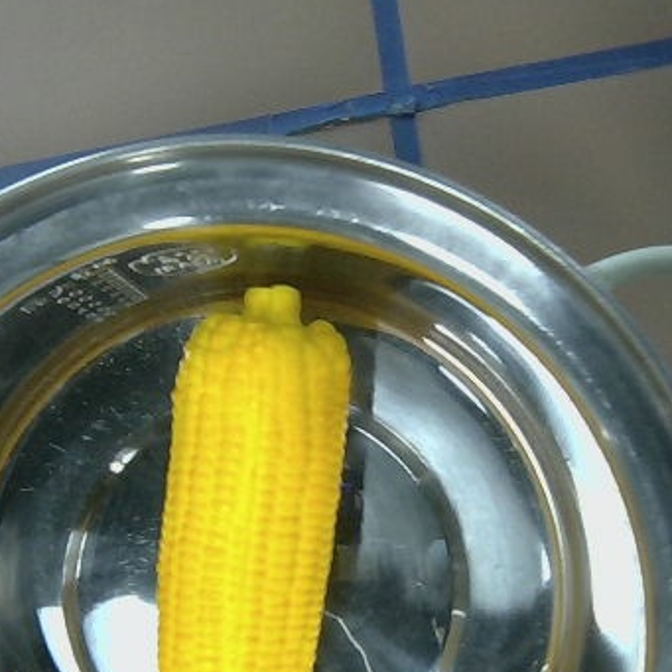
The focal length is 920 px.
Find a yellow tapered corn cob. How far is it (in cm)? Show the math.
Location: (261, 399)
Edge pixels: (159, 594), (322, 609)
Apparent size = √((322 − 159)² + (609 − 594)²) = 164 px
True size ≈ 4.6 cm
Depth = focal length × true size / apparent size = 920 × 4.6 / 164 = 25.8 cm
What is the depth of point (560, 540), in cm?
27.3
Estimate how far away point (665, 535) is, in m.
0.218
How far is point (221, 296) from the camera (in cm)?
26.3
